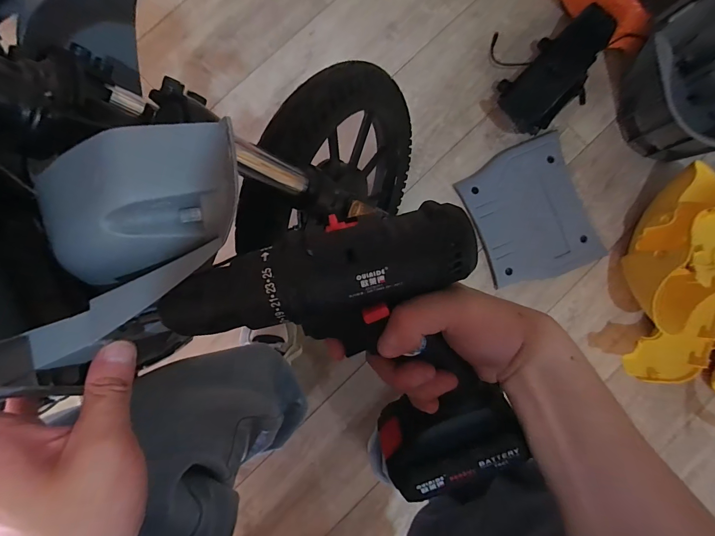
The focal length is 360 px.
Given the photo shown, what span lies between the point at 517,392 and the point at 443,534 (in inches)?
8.49

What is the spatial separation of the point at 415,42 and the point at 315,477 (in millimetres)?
947

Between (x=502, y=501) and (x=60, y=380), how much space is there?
34.6 cm

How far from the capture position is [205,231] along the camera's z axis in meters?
0.211

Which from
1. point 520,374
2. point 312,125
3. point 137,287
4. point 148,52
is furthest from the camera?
point 148,52

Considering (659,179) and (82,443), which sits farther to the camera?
(659,179)

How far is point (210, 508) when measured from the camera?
0.320 metres

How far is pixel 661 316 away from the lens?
78.2cm

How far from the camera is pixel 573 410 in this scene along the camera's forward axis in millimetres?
218

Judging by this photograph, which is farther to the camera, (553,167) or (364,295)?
(553,167)

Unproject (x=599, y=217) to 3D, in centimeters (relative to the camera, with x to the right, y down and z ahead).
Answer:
(53.8, -11.2, 79.6)

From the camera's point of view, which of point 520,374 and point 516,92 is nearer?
point 520,374

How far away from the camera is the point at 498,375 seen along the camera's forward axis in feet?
0.806

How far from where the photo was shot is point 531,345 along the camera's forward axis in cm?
22.3

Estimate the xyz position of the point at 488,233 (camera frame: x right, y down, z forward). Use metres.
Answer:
(0.272, -0.072, 0.746)

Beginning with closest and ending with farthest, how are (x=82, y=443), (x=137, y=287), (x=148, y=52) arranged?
1. (x=82, y=443)
2. (x=137, y=287)
3. (x=148, y=52)

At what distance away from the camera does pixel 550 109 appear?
0.739m

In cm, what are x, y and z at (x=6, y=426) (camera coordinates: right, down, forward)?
(-15.8, 7.1, 16.1)

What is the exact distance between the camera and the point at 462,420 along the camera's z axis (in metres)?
0.257

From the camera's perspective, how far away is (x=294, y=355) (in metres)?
0.679

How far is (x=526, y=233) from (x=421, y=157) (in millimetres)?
266

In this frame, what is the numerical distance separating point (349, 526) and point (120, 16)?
0.906 meters

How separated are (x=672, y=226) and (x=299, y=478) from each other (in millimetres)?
932
